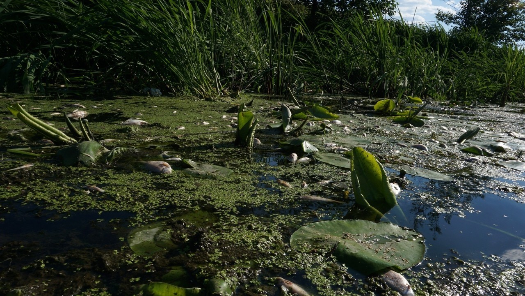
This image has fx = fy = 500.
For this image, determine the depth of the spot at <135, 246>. Roughly 0.810 m
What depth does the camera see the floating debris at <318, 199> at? Roughly 1.061 m
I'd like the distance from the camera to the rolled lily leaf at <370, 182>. Roughly 1.025 m
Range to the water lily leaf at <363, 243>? Roughly 0.867 m
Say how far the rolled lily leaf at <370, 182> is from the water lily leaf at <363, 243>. Roughly 0.191 m
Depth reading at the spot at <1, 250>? Roughly 0.776 m
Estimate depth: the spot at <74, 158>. Roughly 1.160 m
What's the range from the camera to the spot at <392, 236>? Roughly 0.905 m
